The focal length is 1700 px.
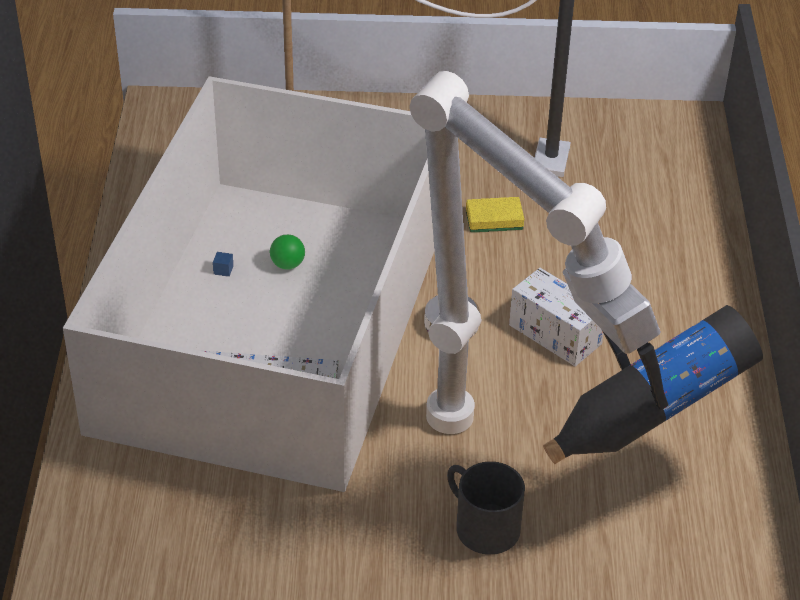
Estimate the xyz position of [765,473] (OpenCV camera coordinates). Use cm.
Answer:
(52.6, 25.0, 244.7)

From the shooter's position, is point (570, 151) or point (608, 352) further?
point (570, 151)

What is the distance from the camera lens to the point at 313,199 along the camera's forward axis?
9.369 ft

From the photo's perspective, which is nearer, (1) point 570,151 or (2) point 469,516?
(2) point 469,516

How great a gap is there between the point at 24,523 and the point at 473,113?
56.99 inches

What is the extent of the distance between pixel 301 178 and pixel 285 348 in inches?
14.00

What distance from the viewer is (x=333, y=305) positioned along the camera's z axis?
267.8 centimetres

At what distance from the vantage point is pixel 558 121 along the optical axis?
9.450 ft

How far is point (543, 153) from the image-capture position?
9.655 feet

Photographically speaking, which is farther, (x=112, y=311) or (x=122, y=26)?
(x=122, y=26)

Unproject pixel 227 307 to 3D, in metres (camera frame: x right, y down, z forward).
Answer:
(-0.271, 0.012, 2.671)

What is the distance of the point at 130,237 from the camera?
8.189ft

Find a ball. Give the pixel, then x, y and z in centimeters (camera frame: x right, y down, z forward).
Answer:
[287,251], at (-17.9, -7.7, 269.7)

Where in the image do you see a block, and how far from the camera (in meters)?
(223,264), 2.705 meters

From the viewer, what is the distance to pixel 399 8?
14.323 feet

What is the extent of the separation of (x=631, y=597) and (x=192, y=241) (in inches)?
37.67

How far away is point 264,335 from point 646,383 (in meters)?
0.667

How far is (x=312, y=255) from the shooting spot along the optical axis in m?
2.761

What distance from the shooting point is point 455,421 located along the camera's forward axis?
2.468 metres
